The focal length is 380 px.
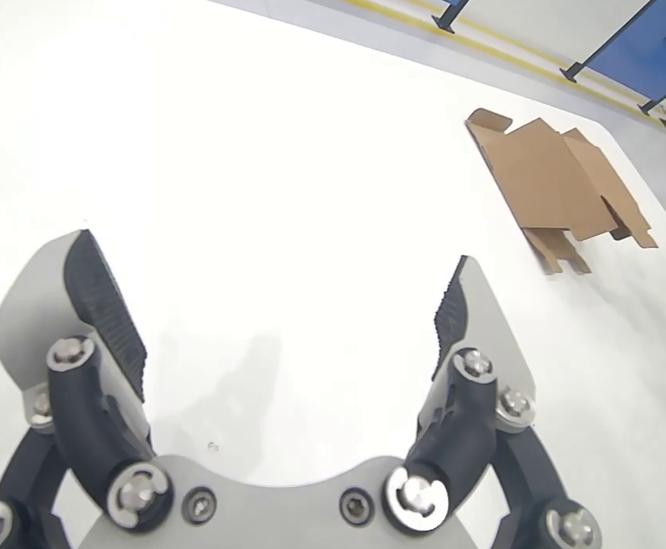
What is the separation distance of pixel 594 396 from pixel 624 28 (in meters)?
3.581

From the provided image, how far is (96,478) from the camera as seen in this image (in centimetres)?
6.2

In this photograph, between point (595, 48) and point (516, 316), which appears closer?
point (516, 316)

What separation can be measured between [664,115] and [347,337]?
501.7 centimetres

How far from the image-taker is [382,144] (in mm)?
371

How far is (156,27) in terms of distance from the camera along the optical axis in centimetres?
28.4

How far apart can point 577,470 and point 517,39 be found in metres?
3.152

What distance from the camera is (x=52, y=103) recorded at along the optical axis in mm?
209

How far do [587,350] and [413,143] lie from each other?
0.262 metres

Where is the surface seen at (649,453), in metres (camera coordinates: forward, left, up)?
(0.366, -0.284, -0.161)

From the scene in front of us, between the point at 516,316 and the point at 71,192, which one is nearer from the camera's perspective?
the point at 71,192

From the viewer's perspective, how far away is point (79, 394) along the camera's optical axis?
65 mm

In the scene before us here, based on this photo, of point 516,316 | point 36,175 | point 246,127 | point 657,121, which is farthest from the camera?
point 657,121

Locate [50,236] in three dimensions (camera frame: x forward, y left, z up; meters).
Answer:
(0.179, 0.152, 0.020)

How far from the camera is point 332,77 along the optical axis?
38.1cm

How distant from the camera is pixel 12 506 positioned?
0.065m

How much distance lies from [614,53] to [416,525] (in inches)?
157.99

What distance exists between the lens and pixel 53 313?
7.1cm

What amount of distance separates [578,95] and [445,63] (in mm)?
1548

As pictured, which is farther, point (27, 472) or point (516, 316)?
point (516, 316)

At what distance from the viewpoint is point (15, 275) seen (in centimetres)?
16.4

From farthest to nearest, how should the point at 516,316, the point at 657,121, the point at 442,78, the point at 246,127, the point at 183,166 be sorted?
the point at 657,121 → the point at 442,78 → the point at 516,316 → the point at 246,127 → the point at 183,166

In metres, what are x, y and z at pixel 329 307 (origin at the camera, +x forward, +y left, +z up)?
(0.258, 0.002, -0.022)
